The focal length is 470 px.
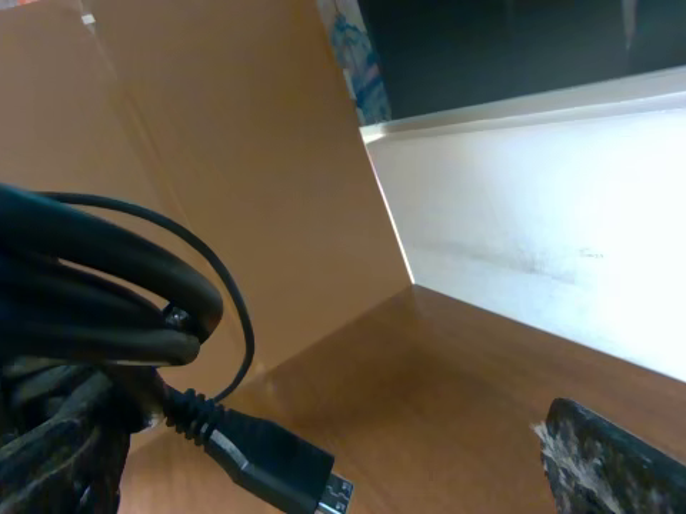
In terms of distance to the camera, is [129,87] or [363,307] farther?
[363,307]

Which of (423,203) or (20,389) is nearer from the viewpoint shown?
(20,389)

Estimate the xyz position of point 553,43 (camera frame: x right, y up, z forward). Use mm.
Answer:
(296, 300, 646)

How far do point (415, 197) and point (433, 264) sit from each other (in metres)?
0.163

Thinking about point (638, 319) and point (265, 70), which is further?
point (265, 70)

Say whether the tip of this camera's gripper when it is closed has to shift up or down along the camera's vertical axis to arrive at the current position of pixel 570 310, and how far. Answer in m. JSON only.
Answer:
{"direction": "down", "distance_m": 0.050}

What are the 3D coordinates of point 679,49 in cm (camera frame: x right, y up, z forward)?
(36.8, 22.7, 50.1)

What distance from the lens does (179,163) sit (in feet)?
2.793

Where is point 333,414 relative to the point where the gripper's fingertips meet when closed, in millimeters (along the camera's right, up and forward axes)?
(-16, -239, 710)

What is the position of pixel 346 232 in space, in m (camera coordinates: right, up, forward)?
(0.008, 0.056, 1.048)

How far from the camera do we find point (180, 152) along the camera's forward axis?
0.849m

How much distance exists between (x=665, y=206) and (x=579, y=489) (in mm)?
554

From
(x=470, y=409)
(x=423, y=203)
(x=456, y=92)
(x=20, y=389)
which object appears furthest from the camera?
(x=423, y=203)

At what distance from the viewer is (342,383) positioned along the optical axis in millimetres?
881

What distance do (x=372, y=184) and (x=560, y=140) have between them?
20.07 inches

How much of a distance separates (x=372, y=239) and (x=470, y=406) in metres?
0.481

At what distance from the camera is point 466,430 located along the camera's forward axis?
26.23 inches

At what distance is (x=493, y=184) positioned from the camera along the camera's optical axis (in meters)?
0.750

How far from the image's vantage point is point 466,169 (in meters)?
0.793

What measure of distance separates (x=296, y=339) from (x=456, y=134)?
1.785 feet

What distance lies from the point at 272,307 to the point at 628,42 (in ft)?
2.465

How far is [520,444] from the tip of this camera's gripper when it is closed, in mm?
604

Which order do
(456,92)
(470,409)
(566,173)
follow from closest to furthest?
1. (566,173)
2. (470,409)
3. (456,92)

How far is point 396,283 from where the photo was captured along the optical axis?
113.9 centimetres

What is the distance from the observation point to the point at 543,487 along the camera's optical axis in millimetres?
544

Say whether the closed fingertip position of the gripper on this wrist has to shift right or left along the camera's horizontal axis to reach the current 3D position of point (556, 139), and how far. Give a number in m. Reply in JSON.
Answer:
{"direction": "right", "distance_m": 0.283}

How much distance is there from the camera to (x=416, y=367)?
33.11 inches
